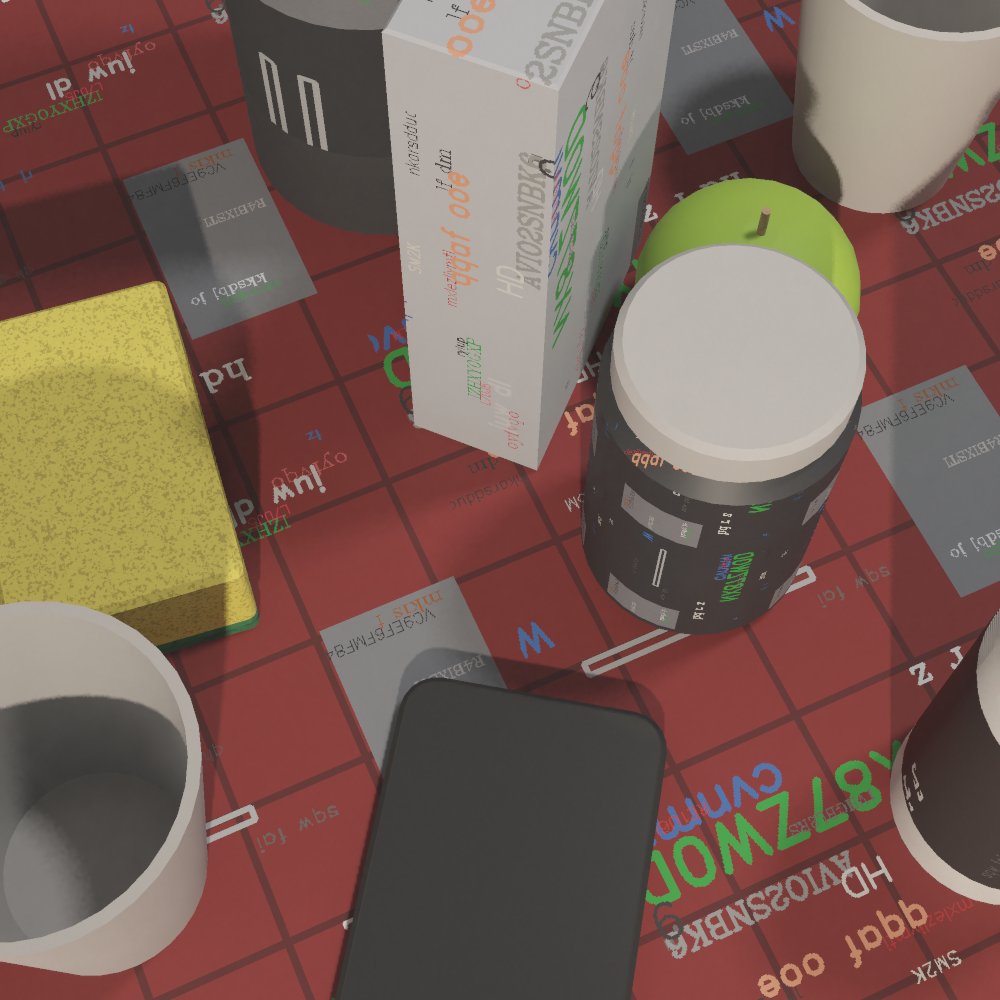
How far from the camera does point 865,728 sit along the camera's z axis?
0.465 meters

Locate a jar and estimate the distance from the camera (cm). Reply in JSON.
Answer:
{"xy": [718, 434], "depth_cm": 38.1}

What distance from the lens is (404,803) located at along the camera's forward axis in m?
0.447

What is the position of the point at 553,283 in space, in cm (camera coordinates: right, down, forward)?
(1.3, -5.4, 41.5)

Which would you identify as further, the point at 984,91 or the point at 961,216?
the point at 961,216

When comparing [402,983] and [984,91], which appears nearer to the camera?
[402,983]

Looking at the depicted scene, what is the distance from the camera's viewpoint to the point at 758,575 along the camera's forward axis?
1.438 feet

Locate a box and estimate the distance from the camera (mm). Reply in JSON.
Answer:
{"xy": [517, 198], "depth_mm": 382}

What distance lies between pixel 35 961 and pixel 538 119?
0.213 metres

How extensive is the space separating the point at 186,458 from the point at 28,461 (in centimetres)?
4.3

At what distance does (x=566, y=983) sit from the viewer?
1.399 feet

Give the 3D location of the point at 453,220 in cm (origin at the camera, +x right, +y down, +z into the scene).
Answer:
(-1.1, -6.7, 40.0)

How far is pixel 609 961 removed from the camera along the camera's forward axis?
1.407ft

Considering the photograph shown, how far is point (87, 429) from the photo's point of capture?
461mm

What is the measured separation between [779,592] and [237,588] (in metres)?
0.149

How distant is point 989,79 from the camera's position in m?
0.474

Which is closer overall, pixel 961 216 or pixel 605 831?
pixel 605 831

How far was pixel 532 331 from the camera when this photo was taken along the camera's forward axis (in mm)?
430

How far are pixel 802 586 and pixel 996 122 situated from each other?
0.604 ft
